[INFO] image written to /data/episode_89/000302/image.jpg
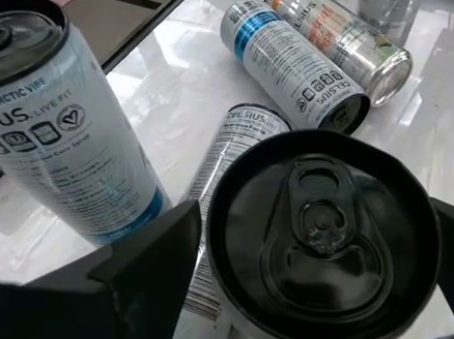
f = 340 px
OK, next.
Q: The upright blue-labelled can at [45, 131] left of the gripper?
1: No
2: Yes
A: 2
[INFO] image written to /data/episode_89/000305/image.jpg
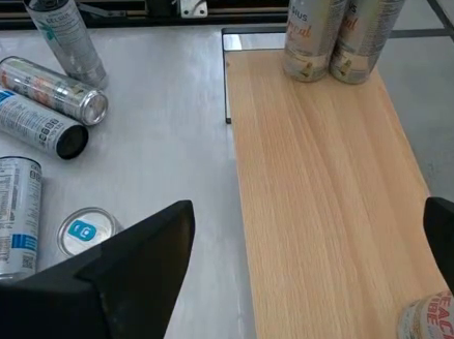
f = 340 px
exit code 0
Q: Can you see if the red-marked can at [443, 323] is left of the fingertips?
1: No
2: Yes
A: 1
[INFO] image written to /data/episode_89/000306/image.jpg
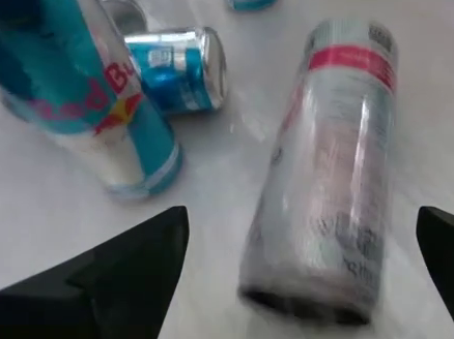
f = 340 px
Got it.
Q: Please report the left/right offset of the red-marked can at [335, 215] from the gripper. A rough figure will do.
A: 1 cm to the right.
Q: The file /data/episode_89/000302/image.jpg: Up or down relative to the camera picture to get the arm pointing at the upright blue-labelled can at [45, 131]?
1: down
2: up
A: 2
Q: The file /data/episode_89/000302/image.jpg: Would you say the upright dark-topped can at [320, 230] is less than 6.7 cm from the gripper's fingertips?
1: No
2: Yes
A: 2
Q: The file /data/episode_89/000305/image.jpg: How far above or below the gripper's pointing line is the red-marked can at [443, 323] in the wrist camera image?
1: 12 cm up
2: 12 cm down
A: 2
